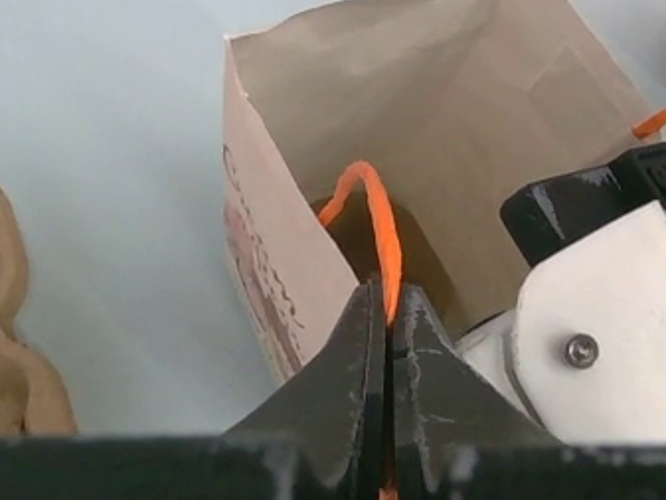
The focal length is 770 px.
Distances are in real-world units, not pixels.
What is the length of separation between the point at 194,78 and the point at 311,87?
9.81 inches

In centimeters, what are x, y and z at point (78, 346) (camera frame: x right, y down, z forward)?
(-15.3, 5.8, 48.4)

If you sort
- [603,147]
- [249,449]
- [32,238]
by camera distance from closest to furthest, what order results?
[249,449]
[603,147]
[32,238]

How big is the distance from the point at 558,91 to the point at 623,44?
1.035ft

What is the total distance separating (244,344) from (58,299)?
0.117 meters

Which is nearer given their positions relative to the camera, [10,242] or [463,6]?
[463,6]

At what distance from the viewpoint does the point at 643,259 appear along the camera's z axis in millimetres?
115

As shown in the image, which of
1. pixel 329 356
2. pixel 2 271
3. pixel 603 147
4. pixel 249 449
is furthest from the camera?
pixel 2 271

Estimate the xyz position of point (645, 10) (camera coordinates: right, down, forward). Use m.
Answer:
(0.242, -0.186, 0.571)

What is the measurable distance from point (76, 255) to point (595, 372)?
0.434 m

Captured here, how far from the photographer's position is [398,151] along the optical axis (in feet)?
1.274

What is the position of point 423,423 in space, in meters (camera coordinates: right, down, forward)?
(0.010, 0.018, 0.082)

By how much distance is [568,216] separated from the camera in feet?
0.579

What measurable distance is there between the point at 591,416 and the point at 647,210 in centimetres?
3.4

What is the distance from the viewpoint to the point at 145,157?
1.692 ft

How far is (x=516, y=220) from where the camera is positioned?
0.176 metres

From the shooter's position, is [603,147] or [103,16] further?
[103,16]

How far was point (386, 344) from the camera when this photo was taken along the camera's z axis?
11.0 centimetres

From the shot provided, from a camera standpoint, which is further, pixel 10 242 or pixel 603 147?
pixel 10 242

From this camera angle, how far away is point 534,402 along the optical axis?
11.2cm

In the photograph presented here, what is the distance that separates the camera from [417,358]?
0.103 metres

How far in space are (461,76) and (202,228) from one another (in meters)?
0.235

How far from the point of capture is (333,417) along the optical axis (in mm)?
84
